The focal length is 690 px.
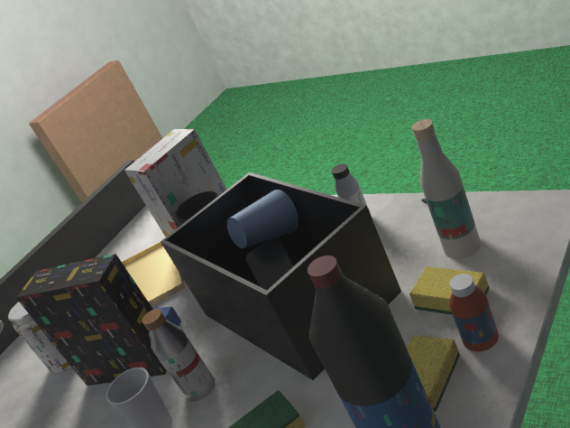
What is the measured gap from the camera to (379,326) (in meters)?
0.678

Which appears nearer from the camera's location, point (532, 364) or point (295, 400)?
point (532, 364)

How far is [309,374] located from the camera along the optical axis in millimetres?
990

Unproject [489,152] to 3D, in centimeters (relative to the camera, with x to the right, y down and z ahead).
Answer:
(83.0, -25.1, 278.7)

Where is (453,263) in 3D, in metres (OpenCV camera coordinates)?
(0.264, 0.077, 1.079)

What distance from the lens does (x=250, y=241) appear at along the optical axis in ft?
3.609

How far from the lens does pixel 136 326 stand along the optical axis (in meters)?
1.097

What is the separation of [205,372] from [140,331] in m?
0.129

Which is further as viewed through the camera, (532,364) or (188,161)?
(188,161)

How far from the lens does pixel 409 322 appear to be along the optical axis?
101.2cm

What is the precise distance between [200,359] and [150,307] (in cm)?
14.3

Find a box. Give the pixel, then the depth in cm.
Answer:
[173, 175], 135.5 cm

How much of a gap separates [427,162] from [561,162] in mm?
1743

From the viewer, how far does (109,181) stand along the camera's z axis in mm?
1612

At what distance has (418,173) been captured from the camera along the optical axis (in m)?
2.867

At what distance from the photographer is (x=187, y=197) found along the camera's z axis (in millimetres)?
1384

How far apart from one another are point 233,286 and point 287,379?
0.160m

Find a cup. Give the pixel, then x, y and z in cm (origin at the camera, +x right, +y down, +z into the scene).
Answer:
(263, 220), at (-3.3, 1.1, 110.4)

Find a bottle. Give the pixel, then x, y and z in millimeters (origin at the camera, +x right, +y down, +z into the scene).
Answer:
(472,314), at (240, 129, 879)
